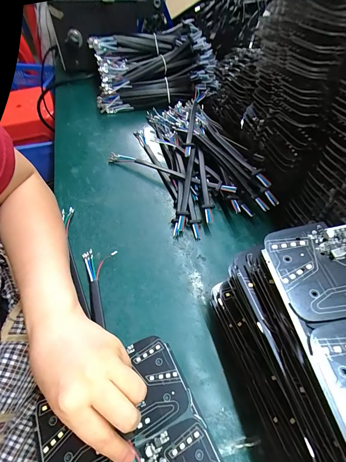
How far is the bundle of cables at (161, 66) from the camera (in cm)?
52.3
